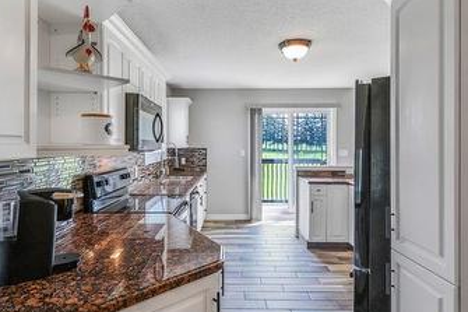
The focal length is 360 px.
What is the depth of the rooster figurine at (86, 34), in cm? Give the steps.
Opposite edges: (86, 5), (91, 72)
Actual span ≈ 32.8 cm
Span in the image = √((91 − 86)² + (72 − 5)²) = 67 px
Depth = focal length × actual span ÷ span in the image = 360 × 32.8 ÷ 67 = 176.2 cm
